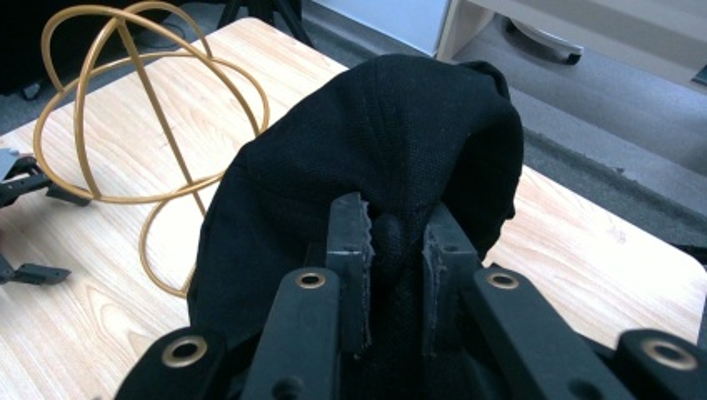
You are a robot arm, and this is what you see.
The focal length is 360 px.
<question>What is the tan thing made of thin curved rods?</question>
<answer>It looks like a wire stand, perhaps for holding a hat.</answer>
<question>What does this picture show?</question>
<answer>It shows a robot gripper's view of a black fabric cap held above a wooden-looking table, with a curved wire stand nearby.</answer>
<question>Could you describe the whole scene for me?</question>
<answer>A dark gripper is holding a black cloth item, which looks like a cap, over a light wood-grain table. A tan stand made of curved rods sits on the left side of the table, with part of another dark gripper at the left edge. Behind the table there is a grey floor and some pale furniture.</answer>
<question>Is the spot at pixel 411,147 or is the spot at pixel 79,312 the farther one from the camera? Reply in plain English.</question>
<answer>The farther one is the spot at pixel 79,312.</answer>
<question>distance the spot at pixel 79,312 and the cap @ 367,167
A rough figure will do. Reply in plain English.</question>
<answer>Estimated: 38 centimeters.</answer>
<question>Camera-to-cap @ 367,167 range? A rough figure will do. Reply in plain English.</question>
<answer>Looks like 11 centimeters.</answer>
